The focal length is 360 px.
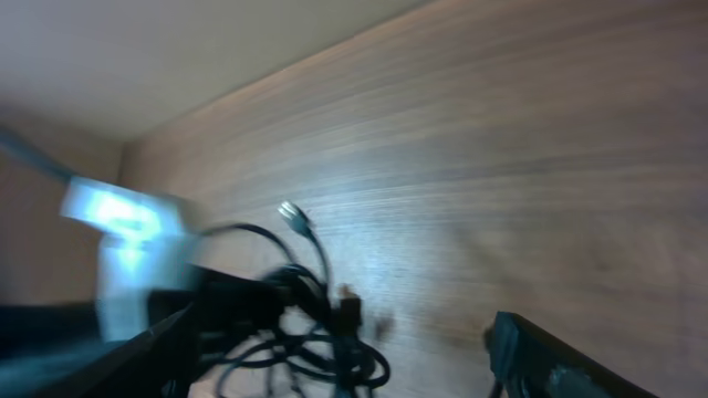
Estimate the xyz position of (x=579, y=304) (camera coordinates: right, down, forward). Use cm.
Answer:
(18.1, 8.4, 28.2)

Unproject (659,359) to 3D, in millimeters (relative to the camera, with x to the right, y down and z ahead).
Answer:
(215, 112, 247)

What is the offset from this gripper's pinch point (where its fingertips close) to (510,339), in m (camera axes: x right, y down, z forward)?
(0.039, 0.000, -0.008)

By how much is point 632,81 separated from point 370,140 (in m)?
0.262

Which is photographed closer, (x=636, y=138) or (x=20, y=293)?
(x=636, y=138)

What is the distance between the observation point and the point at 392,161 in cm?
42.3

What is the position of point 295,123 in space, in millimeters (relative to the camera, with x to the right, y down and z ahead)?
(-83, -115, 549)

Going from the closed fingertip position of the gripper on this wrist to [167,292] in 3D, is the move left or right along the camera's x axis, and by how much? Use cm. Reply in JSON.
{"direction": "left", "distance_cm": 10.5}

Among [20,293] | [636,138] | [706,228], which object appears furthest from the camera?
[20,293]

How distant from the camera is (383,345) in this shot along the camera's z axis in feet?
1.238

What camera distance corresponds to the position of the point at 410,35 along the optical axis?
1.466 ft

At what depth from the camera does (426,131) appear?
0.403 m

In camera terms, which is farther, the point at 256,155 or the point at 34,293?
the point at 34,293

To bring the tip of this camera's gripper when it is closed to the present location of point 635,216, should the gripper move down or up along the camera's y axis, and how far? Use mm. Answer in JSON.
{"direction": "up", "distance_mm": 21}

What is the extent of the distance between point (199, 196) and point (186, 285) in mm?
497

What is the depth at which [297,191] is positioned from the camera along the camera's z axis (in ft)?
1.682

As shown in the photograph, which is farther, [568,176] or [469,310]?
[469,310]

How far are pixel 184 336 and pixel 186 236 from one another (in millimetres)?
115

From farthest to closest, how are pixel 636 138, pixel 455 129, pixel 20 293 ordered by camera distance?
pixel 20 293 → pixel 455 129 → pixel 636 138

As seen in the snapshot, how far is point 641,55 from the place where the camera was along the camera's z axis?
0.961 feet

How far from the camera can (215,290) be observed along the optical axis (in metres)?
0.230

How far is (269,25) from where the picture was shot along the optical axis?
0.506 metres

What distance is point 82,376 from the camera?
60 millimetres

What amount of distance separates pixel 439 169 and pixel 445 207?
0.138 ft

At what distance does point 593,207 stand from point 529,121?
0.097m

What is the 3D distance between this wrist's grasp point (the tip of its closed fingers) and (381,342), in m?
0.310

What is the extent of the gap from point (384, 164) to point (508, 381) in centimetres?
35.2
